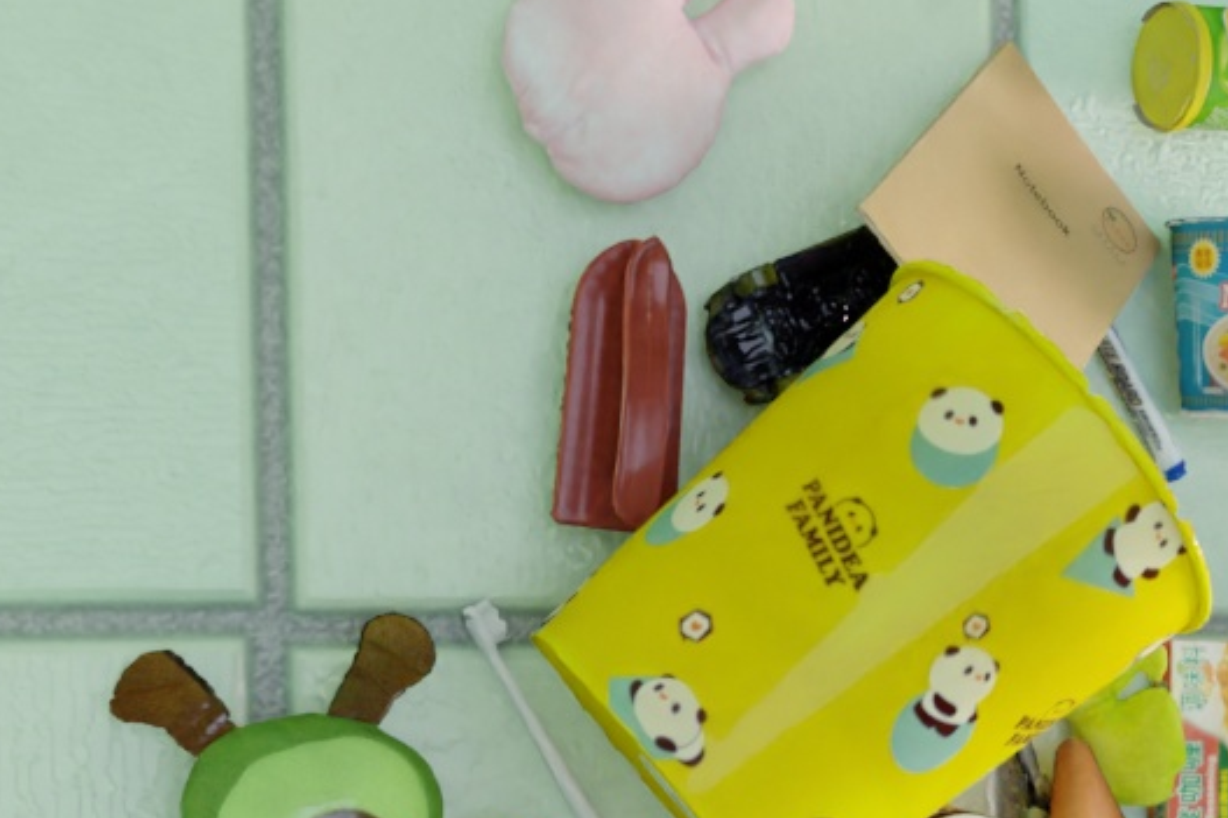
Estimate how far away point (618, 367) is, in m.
1.03
